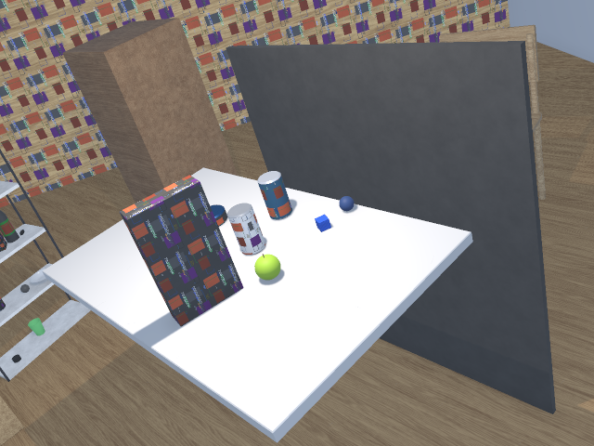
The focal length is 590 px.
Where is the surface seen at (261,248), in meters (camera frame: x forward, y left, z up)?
(1.509, 0.092, -0.065)

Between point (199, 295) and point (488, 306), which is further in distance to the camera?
point (488, 306)

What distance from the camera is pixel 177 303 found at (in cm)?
131.6

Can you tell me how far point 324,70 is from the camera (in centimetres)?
177.6

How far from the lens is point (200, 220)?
50.47 inches

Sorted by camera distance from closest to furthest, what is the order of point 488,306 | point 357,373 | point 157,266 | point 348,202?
1. point 157,266
2. point 348,202
3. point 488,306
4. point 357,373

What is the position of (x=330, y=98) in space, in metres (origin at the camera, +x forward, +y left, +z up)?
(1.826, -0.104, 0.382)

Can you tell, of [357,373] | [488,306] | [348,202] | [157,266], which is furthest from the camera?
[357,373]

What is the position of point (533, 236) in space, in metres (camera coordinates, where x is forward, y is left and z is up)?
(1.568, -0.622, -0.035)

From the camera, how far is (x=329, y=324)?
3.966 feet

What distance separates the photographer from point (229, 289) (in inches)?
54.32

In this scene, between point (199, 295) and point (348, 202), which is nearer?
point (199, 295)

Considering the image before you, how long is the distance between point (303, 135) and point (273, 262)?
767 millimetres

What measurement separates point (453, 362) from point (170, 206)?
134.0 cm

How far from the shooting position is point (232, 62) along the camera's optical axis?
81.93 inches

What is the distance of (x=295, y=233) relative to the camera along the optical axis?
5.057 ft

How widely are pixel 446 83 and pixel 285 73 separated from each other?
604 mm

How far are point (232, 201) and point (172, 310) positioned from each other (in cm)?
54.8

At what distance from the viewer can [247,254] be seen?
1.510m

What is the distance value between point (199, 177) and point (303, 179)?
1.269ft

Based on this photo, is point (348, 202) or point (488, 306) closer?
point (348, 202)

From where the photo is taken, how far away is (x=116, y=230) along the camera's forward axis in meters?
1.853

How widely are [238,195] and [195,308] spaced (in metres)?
0.554
